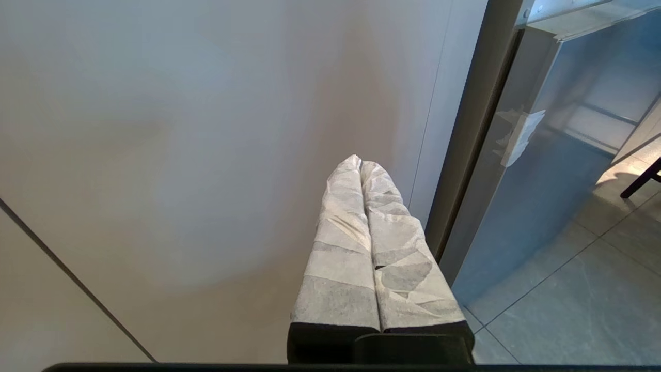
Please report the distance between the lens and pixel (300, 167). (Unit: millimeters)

393 millimeters

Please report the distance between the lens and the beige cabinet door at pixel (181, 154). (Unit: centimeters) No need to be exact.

30 centimeters

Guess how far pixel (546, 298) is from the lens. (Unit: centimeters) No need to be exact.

99 centimeters

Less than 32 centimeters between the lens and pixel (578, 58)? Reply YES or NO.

NO

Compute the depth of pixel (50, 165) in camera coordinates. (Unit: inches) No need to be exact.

10 inches

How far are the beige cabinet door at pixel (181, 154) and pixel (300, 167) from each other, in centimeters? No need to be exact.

13 centimeters

